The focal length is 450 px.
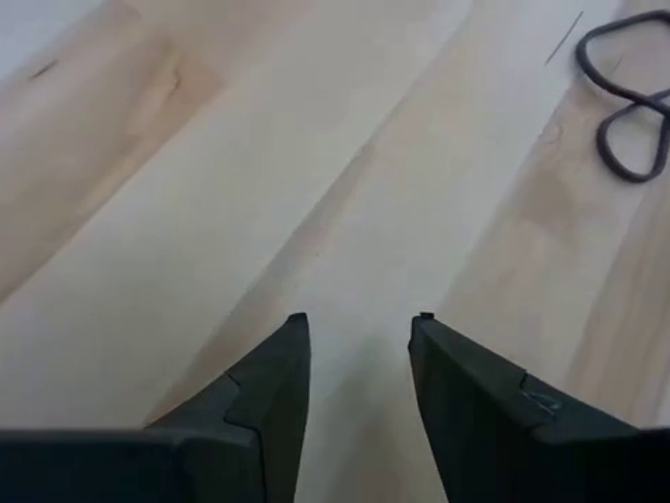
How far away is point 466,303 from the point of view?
0.137 metres

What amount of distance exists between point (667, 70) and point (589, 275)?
105 mm

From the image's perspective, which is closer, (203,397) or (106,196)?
(203,397)

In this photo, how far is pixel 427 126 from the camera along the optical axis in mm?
150

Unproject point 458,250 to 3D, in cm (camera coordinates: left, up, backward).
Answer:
(-3.8, 0.0, -14.1)

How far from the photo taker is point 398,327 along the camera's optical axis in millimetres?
129

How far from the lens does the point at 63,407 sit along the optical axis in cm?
10.2

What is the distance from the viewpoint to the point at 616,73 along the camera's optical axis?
181 millimetres

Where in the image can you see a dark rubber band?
(655, 91)

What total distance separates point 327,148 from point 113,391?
0.290ft

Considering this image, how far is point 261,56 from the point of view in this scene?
14.1cm

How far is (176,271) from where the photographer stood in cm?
11.7

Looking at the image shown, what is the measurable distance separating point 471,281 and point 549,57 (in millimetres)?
98

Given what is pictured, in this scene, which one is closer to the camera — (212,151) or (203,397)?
(203,397)

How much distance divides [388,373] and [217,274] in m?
0.054

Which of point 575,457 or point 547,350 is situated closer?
point 575,457

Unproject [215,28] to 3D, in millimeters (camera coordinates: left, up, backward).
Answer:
(37, 69, -139)

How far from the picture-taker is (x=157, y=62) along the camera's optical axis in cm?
13.1
